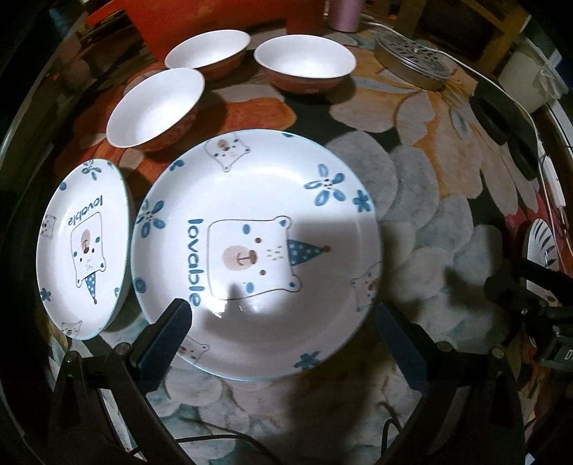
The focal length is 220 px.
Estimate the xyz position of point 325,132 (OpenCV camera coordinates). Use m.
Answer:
(0.040, -0.108, 0.204)

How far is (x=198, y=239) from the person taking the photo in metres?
0.170

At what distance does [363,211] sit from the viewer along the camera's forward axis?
0.497 ft

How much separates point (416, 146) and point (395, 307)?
20.1 centimetres

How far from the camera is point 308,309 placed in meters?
0.159

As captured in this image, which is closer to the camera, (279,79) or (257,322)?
(257,322)

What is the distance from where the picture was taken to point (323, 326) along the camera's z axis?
0.150 metres

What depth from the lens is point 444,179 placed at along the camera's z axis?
19.6 centimetres

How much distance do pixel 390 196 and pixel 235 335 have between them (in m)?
0.182

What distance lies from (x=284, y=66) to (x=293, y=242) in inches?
8.37

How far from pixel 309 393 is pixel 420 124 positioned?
1.049 feet

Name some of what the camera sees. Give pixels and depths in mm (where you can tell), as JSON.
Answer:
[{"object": "round metal perforated lid", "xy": [412, 62]}, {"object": "large white bear plate", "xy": [256, 250], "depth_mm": 170}, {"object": "pink cup", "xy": [344, 14]}, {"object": "smaller bear plate", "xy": [84, 246]}]

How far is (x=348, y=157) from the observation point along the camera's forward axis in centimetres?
19.8

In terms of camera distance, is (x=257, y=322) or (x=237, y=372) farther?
(x=257, y=322)

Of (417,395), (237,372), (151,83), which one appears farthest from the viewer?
(151,83)

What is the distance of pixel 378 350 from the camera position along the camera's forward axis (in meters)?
0.161

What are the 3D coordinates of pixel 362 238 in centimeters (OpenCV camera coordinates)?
(5.6, 0.0, 15.5)

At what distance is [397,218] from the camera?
0.186m
